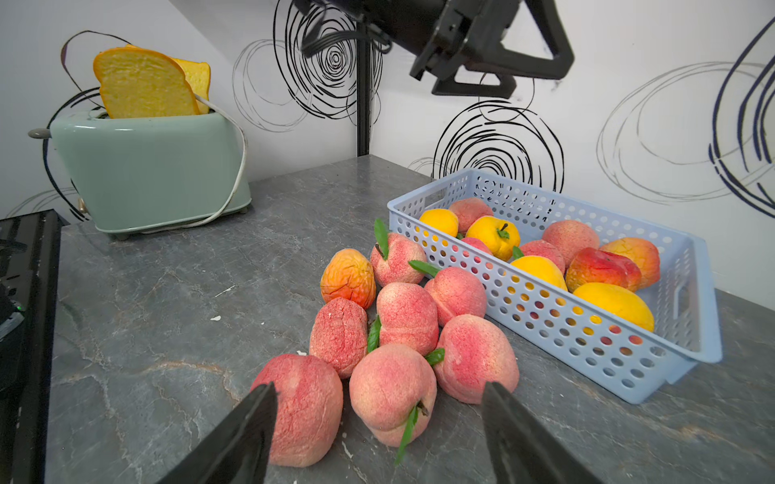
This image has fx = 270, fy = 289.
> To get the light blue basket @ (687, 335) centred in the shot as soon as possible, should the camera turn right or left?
right
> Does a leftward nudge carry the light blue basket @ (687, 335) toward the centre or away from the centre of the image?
toward the centre
